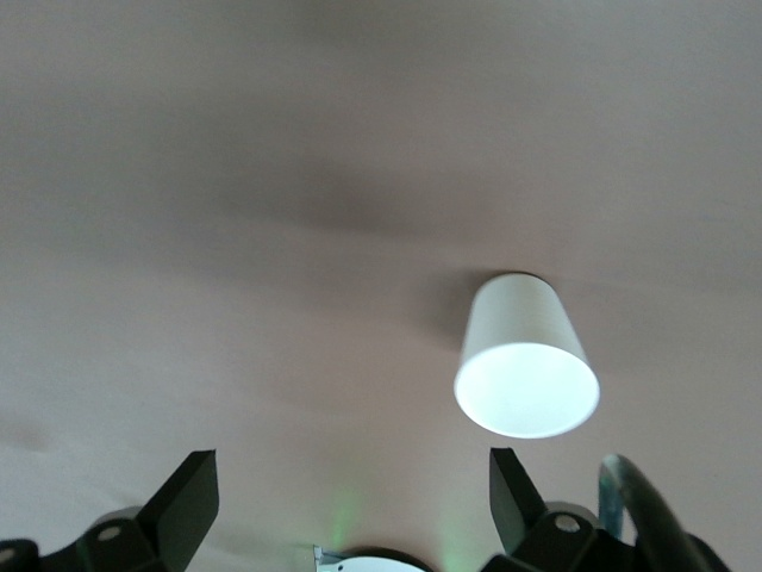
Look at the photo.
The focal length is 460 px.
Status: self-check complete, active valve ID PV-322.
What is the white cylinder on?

The white cylinder is on the ceiling.

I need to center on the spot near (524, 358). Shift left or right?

right

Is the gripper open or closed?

The gripper is open.

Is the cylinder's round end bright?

Yes, the cylinder's round end is bright.

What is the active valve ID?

The active valve ID is PV-322.

